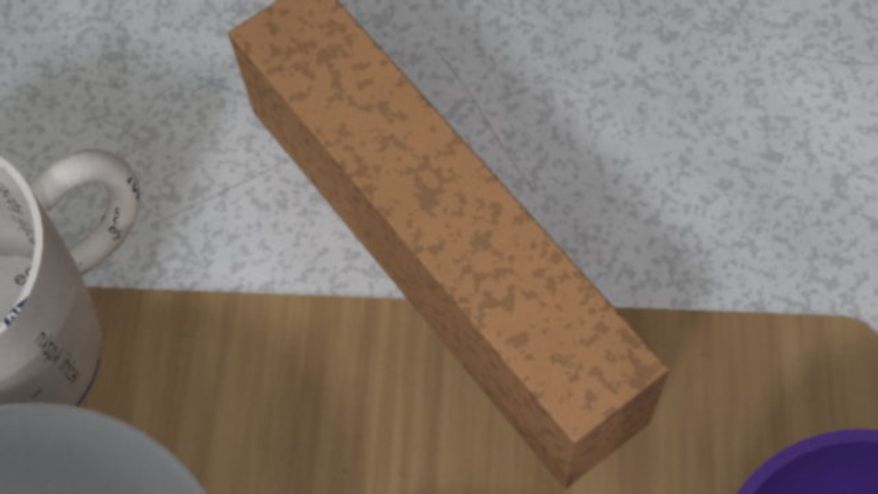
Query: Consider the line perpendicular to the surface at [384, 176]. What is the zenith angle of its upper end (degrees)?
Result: around 0 deg
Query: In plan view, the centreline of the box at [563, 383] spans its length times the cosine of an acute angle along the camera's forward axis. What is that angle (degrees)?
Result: around 33 deg
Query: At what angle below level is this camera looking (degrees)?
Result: around 65 deg
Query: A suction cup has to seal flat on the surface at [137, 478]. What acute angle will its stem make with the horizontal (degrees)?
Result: around 28 deg
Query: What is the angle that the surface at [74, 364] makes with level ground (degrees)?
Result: around 86 deg
